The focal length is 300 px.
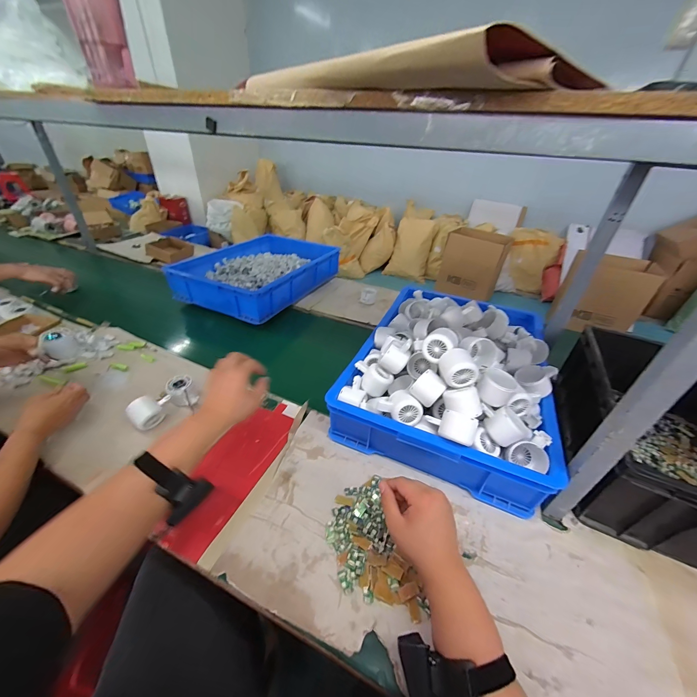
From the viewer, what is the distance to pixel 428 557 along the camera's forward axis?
36.6cm

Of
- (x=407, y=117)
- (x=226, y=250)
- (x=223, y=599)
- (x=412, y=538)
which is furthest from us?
(x=226, y=250)

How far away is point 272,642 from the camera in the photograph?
0.84 m

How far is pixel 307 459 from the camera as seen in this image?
0.60m

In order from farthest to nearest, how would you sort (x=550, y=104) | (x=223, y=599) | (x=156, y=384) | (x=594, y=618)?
(x=156, y=384), (x=223, y=599), (x=594, y=618), (x=550, y=104)

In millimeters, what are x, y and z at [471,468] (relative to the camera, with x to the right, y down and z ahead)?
(228, 222, 548)

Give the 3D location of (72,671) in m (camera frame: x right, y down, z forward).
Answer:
(-0.673, 0.788, 0.722)

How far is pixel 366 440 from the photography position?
0.60m

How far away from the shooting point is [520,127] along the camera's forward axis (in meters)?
0.30

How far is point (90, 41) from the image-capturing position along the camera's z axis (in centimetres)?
50.3

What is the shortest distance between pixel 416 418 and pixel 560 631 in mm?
337

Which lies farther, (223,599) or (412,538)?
(223,599)

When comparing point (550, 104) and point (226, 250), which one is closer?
point (550, 104)

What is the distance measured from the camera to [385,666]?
1.205 feet

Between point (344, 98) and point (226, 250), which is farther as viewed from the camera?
point (226, 250)

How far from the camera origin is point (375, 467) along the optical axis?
0.59 meters

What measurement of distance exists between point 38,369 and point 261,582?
0.82 m

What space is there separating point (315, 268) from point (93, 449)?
0.88m

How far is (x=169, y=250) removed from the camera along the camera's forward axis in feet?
4.68

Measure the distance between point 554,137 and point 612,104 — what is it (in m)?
0.04

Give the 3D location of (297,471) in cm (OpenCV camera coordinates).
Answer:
(-10.0, 24.0, 57.7)

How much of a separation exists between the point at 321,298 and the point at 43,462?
88.7 cm

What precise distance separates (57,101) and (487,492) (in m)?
1.07
